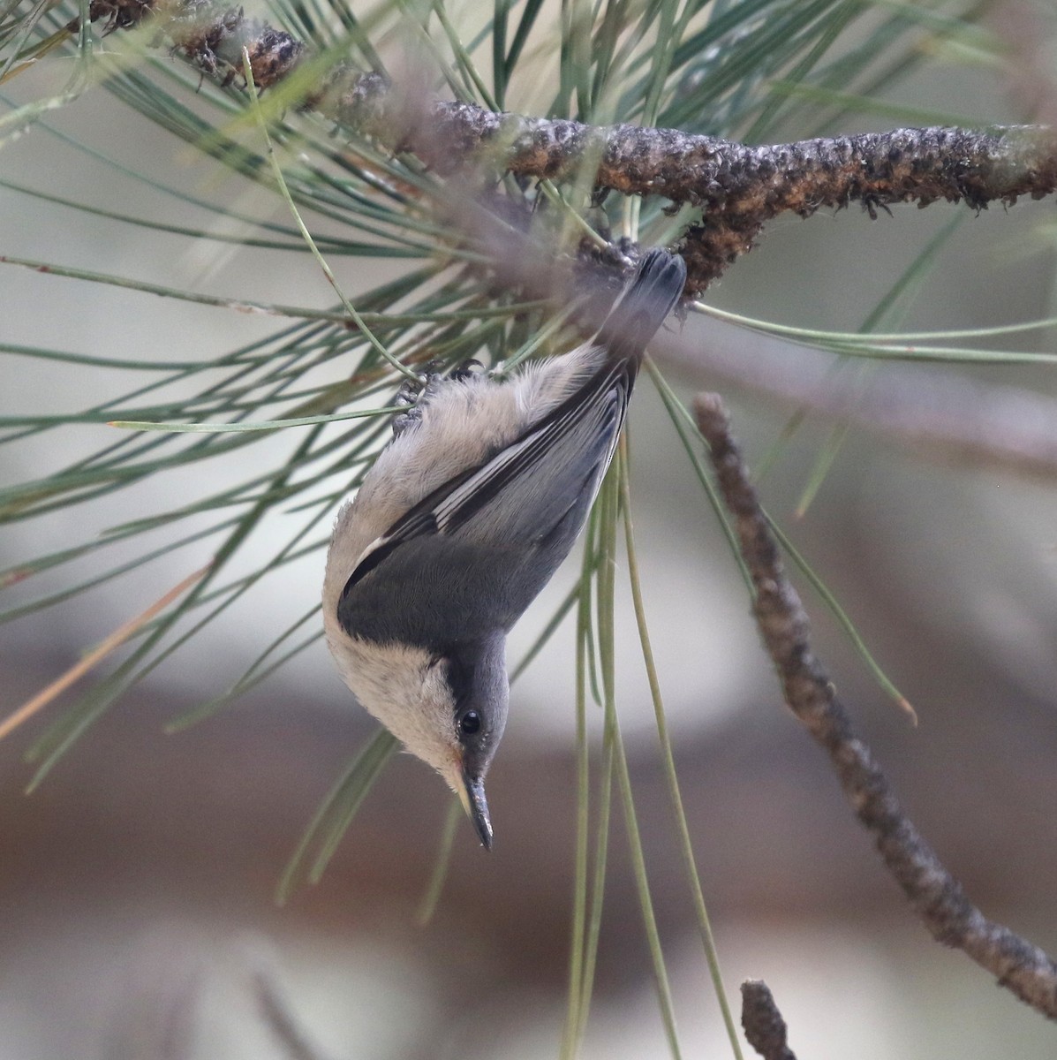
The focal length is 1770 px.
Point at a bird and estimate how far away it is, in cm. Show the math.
Pixel: (476, 532)
Edges: (382, 723), (653, 248)
Apparent size = sqrt((653 - 382)^2 + (723 - 248)^2) = 547 px
Real size ≈ 8.7 cm
Distance = focal length * real size / apparent size = 1770 * 8.7 / 547 = 28.2 cm
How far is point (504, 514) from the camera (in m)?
0.280
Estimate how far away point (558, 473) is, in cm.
26.6
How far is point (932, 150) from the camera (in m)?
0.207
